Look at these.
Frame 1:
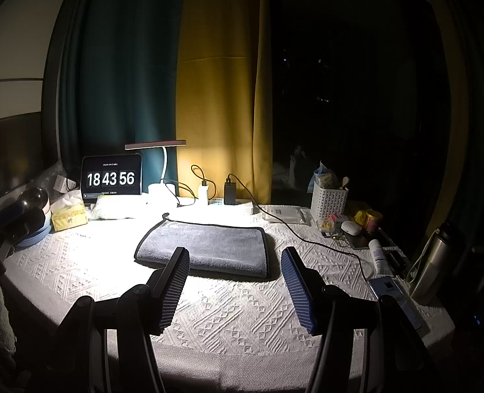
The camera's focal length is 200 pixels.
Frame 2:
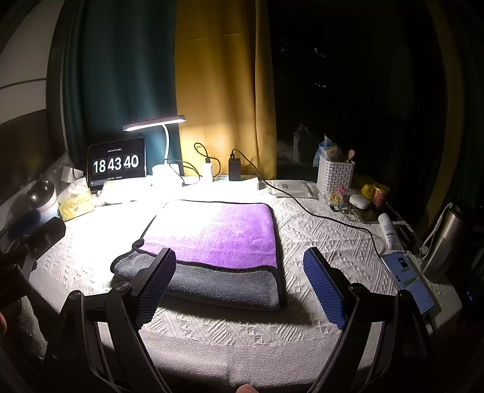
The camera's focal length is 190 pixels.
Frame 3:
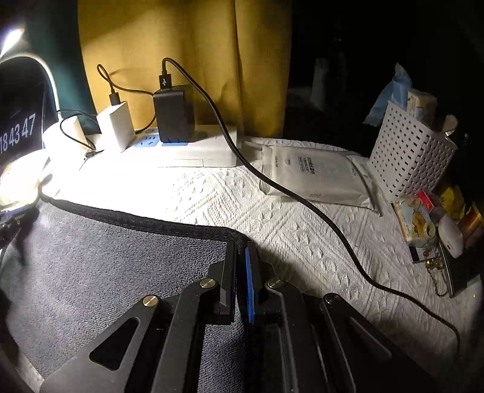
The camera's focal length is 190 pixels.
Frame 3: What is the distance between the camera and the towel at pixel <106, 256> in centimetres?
About 12.2 centimeters.
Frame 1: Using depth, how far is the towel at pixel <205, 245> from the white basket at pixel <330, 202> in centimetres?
Roughly 39.9 centimeters.
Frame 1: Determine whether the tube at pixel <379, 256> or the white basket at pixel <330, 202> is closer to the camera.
The tube is in front.
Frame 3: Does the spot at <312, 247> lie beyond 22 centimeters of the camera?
No
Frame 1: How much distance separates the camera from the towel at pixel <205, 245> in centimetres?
47.0 centimeters, roughly.
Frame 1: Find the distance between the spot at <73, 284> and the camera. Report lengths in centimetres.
It's 28.0 centimeters away.
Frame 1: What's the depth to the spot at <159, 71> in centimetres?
Depth: 54.9 centimeters.
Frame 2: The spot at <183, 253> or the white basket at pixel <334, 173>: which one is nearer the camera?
The spot at <183, 253> is nearer the lens.
